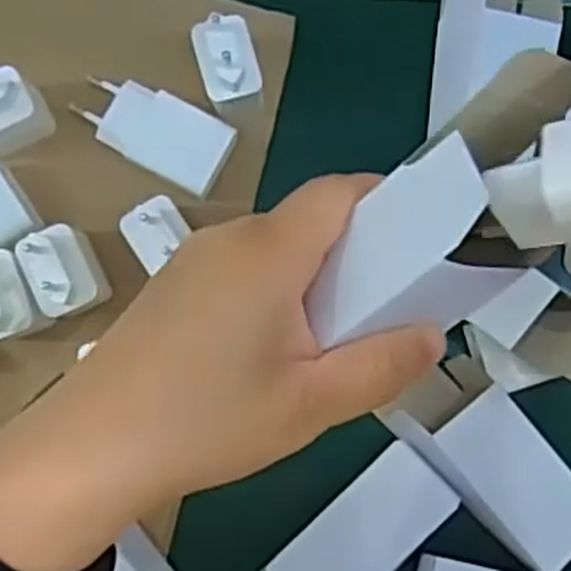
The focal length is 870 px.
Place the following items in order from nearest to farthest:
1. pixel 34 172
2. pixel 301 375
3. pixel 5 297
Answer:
pixel 301 375 < pixel 5 297 < pixel 34 172

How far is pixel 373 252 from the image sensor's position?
0.243 meters

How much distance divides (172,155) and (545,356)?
21.2 centimetres

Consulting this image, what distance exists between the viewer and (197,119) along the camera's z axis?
44.2 centimetres

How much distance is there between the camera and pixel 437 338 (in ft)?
0.866

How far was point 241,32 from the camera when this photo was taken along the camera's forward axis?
1.337ft

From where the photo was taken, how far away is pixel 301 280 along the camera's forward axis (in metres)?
0.245

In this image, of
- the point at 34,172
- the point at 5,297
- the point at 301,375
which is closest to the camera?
the point at 301,375

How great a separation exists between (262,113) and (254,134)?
1.2 cm

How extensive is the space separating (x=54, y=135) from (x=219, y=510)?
8.37 inches

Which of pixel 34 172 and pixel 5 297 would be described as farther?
pixel 34 172

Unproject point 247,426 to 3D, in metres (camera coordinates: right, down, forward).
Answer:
(-0.010, 0.038, 0.243)

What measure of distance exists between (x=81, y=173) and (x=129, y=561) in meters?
0.196

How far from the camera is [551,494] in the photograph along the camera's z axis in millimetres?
428

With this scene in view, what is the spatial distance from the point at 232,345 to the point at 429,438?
0.751 ft

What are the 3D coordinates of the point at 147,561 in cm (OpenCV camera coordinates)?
(-6.5, 13.2, 43.7)

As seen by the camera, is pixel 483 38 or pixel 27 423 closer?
pixel 27 423

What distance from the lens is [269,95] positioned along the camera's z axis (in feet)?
1.512

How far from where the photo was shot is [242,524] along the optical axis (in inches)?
18.19

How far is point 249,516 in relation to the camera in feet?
1.518

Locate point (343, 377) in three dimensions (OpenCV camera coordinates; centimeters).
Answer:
(1.7, 2.6, 24.7)

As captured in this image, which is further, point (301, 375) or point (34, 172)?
point (34, 172)

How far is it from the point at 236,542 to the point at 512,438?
0.151 m
